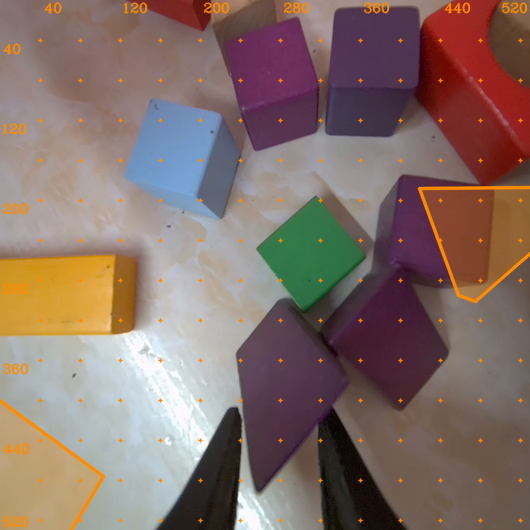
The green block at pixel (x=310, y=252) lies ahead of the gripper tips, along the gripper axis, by 4 centimeters.
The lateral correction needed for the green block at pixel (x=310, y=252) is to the right.
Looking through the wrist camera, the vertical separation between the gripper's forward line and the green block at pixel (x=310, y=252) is 4 centimeters up.
